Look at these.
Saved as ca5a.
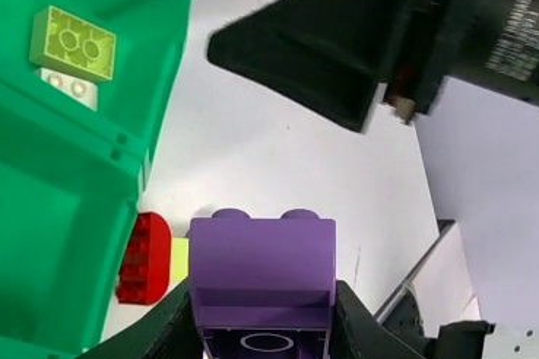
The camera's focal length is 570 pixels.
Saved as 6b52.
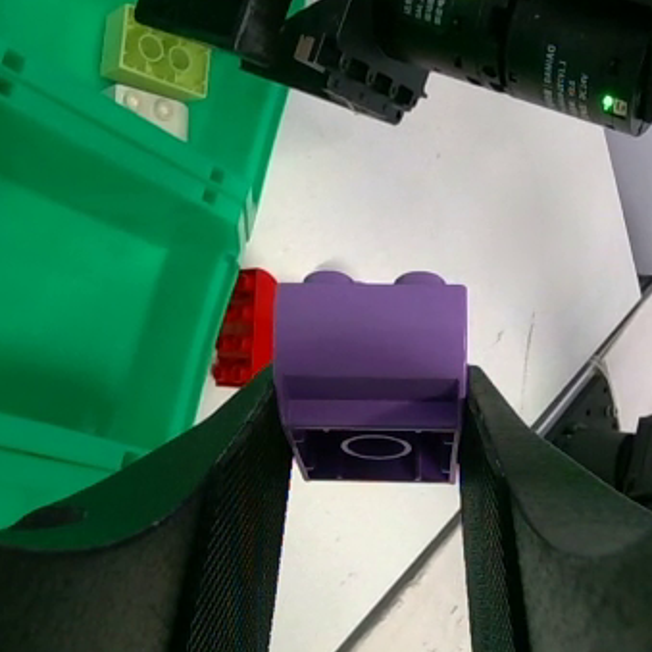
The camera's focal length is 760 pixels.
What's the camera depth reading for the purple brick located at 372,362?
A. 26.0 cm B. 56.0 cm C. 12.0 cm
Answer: C. 12.0 cm
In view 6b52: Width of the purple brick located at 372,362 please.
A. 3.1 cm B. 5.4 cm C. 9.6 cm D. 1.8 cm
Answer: A. 3.1 cm
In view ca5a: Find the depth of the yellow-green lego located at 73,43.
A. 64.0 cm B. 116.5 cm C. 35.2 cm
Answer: C. 35.2 cm
